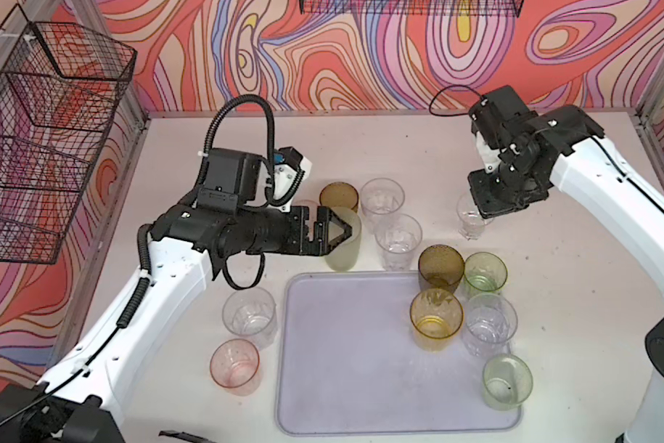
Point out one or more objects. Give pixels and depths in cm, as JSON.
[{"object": "small clear glass", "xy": [457, 383], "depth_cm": 85.6}, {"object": "yellow smooth cup", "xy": [435, 315], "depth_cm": 91.6}, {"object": "pale green textured cup", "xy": [507, 378], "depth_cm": 84.7}, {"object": "lavender plastic tray", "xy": [351, 360], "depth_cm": 87.0}, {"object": "pink cup", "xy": [235, 364], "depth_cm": 86.0}]
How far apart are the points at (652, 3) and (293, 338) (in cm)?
93.9
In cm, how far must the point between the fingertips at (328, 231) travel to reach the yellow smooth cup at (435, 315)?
26.2
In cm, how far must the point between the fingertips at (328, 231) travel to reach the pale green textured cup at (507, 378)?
37.3
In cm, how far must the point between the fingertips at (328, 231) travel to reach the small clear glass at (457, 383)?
32.7
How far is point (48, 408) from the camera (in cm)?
42.8
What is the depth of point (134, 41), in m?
1.103
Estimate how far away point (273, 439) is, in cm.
81.4
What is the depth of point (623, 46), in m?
1.140
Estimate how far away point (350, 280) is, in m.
0.959
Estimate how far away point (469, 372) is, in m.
0.860
